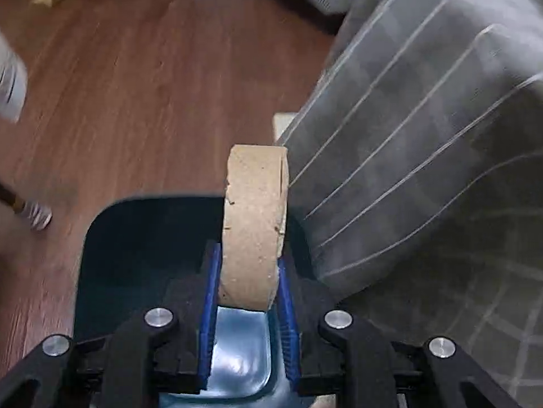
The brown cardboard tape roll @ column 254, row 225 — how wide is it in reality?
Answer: It measures about 1.9 centimeters.
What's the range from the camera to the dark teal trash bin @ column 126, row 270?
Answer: Around 40.1 centimeters.
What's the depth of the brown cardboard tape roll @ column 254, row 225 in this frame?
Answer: That's 10.6 centimeters.
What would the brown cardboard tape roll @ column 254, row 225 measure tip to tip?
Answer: About 5.6 centimeters, I think.
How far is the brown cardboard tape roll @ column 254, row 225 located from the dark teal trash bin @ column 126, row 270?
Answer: About 35.1 centimeters apart.
